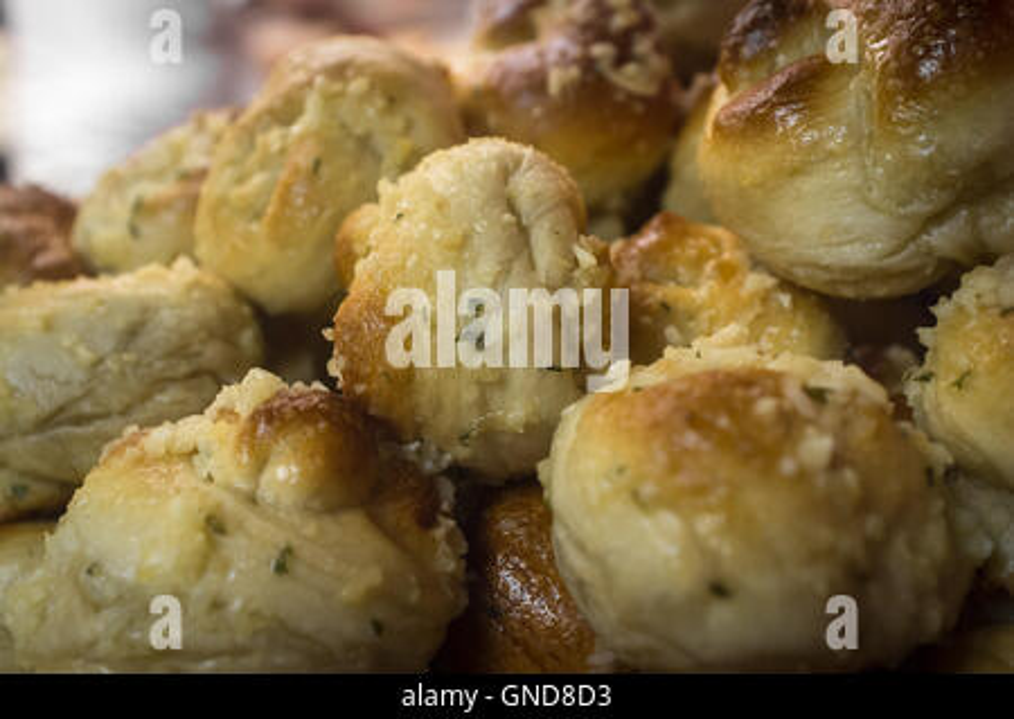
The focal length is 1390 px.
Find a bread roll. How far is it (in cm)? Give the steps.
Location: (751, 517)
Edges: (539, 476), (967, 557)
Size in pixels = √((967 − 539)² + (557 − 476)²) = 436 px
Actual size ≈ 6.0 cm
Distance = focal length × actual size ÷ size in pixels = 1390 × 6.0 ÷ 436 = 19.1 cm
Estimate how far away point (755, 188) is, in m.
0.235
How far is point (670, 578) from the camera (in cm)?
18.7
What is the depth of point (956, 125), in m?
0.216
